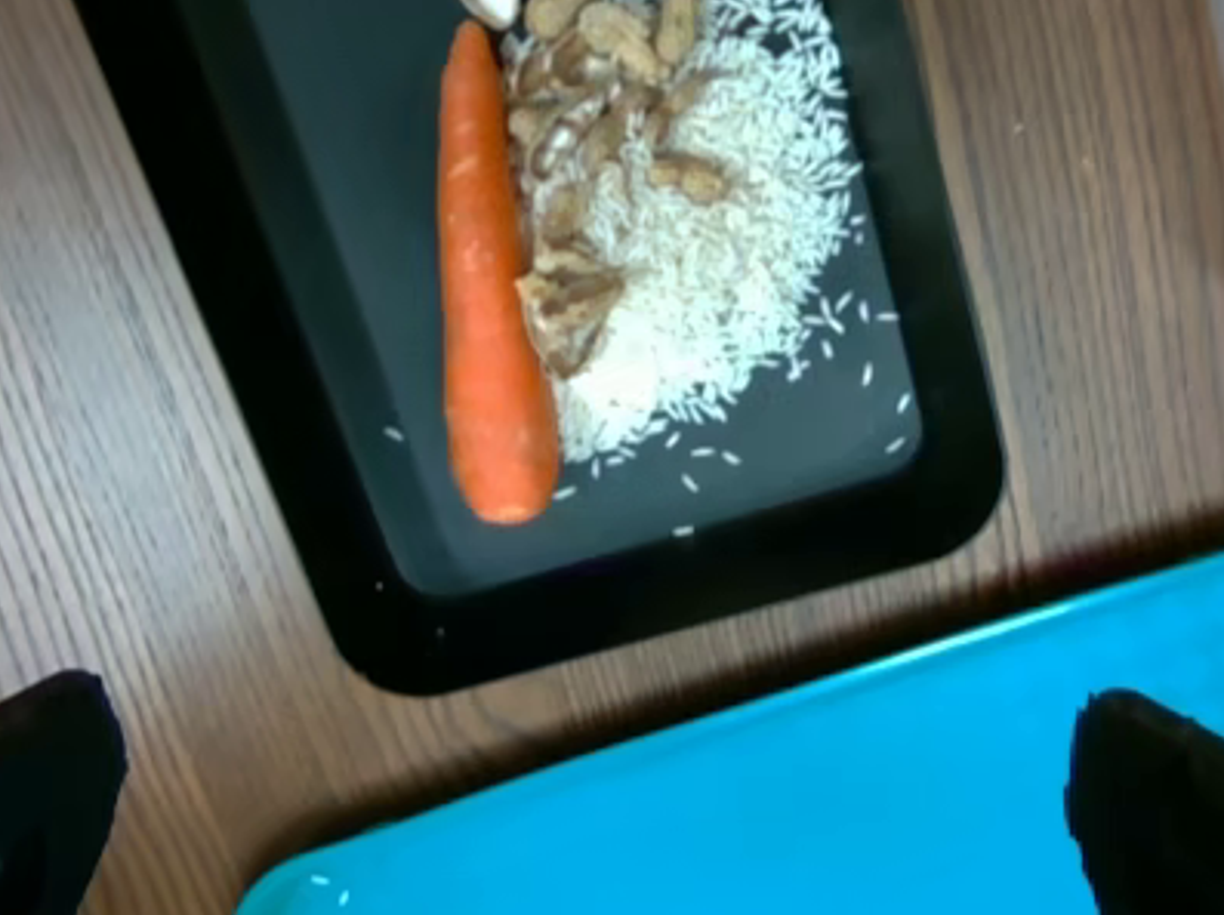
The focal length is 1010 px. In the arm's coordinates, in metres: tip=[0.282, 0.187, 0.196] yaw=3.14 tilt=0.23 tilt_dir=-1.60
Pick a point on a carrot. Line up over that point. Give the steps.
Carrot: pixel (494, 389)
Where the gripper would land: (593, 355)
Gap right in the picture ≈ -0.026 m
Gap up in the picture ≈ -0.009 m
Picture right, in the arm's axes = (cos(yaw), sin(yaw)) = (cos(3.14), sin(3.14)) = (-1.000, 0.002)
Picture up, in the arm's axes = (-sin(yaw), cos(yaw)) = (-0.002, -1.000)
Move = gap right · picture right + gap up · picture up = -0.026 · (-1.000, 0.002) + (-0.009) · (-0.002, -1.000) = (0.026, 0.009) m
New position = tip + move = (0.282, 0.187) + (0.026, 0.009) = (0.308, 0.196) m
Length of the move = √(0.026² + 0.009²) = 0.028 m
Already lined up (within 0.02 m)? 0.028 ≥ 0.02, so no
